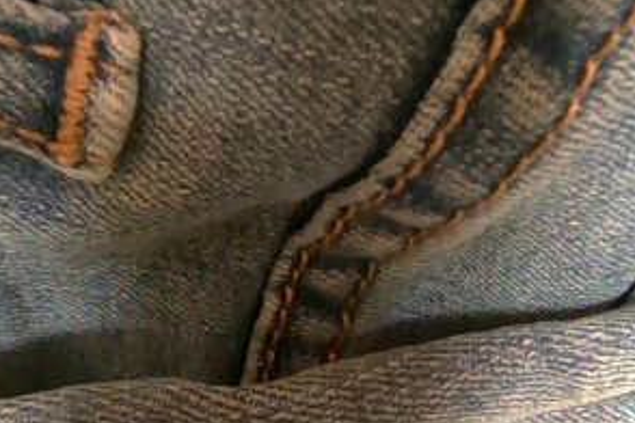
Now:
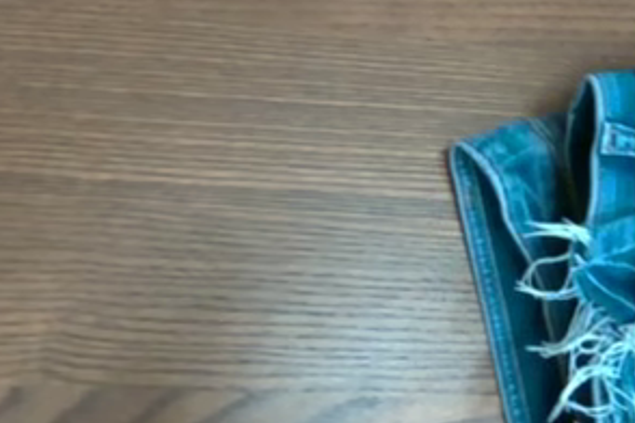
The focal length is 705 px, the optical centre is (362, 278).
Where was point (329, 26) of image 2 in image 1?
out of view
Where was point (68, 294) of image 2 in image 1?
out of view
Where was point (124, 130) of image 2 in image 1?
out of view
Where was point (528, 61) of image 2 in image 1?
out of view
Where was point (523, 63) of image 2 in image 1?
out of view
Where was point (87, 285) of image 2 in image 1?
out of view
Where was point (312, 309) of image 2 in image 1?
out of view
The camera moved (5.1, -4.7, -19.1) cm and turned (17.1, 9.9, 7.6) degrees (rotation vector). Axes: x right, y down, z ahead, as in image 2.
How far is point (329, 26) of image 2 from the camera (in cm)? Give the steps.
In image 1: out of view, so can't triangulate
Depth ≈ 33.7 cm
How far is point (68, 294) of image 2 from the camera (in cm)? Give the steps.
In image 1: out of view, so can't triangulate
Depth ≈ 29.6 cm
